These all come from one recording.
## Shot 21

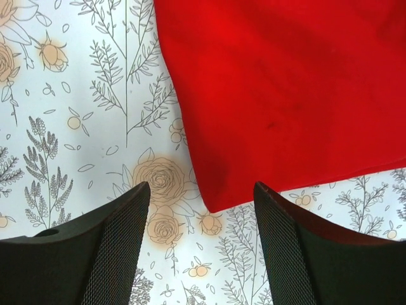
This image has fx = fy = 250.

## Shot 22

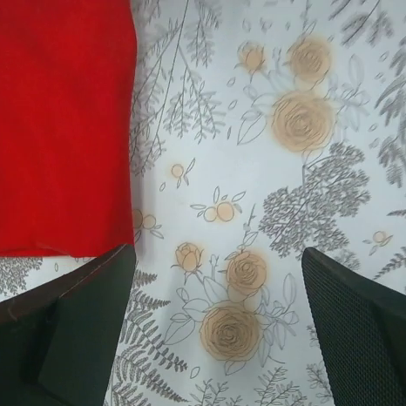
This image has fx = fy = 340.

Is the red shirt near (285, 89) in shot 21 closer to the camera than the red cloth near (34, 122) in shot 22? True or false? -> true
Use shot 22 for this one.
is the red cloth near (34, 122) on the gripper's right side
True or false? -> false
